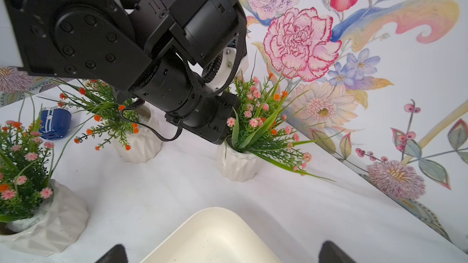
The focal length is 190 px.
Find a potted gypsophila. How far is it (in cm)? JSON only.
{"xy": [12, 201], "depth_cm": 20.2}
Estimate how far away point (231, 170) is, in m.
0.35
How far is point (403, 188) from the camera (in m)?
0.37
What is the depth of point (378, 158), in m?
0.38
